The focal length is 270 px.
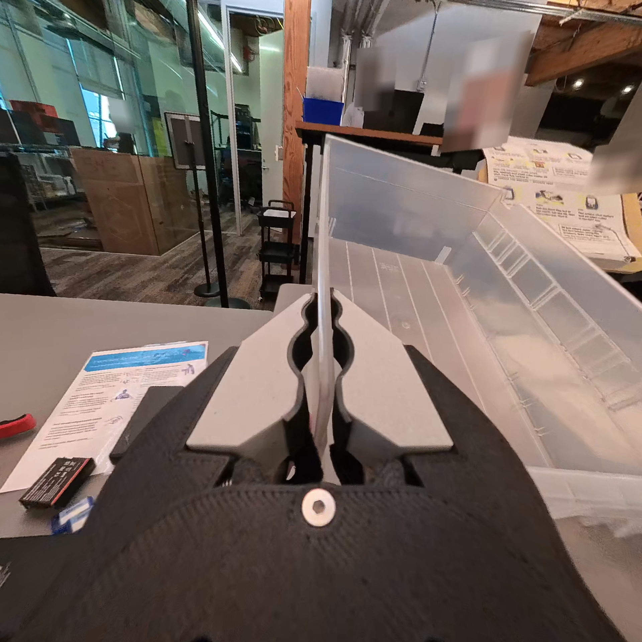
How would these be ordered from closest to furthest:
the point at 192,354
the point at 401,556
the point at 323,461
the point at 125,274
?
the point at 401,556
the point at 323,461
the point at 192,354
the point at 125,274

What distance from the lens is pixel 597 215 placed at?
567mm

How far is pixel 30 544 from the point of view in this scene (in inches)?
10.33

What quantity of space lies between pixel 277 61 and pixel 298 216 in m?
2.23

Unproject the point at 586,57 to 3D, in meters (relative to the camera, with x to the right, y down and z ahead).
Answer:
(4.386, -4.347, 4.441)

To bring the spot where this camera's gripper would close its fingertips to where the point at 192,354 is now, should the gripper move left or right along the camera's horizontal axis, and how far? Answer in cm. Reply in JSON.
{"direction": "left", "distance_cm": 27.0}

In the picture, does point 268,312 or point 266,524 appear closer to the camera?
point 266,524

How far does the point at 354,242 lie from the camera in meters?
0.35

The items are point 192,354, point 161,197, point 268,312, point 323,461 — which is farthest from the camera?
point 161,197

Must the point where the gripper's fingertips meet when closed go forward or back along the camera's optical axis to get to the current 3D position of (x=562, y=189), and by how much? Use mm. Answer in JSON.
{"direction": "forward", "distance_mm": 430}

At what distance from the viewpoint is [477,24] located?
11.175 feet

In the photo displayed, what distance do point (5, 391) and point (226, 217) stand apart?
16.436 feet

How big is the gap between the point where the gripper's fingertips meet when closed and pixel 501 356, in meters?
0.20

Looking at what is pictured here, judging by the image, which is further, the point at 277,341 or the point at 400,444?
the point at 277,341

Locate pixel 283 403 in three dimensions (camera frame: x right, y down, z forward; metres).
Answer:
(-0.010, 0.023, 0.073)

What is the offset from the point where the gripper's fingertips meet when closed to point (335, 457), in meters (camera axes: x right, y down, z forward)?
(0.010, 0.112, 0.038)

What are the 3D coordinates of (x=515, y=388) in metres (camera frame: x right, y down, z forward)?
(0.168, 0.058, 0.232)

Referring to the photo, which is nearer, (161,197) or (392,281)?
(392,281)

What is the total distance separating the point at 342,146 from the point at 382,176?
5.4cm

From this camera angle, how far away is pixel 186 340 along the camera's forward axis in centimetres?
60.7

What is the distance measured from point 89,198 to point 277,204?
71.52 inches

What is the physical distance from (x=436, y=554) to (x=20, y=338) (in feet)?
2.71

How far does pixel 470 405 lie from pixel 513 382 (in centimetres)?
20.9

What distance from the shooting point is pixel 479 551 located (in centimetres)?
4.4

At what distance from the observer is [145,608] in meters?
0.04

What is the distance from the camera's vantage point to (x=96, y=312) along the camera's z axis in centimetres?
67.0

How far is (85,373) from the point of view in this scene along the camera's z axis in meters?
0.49
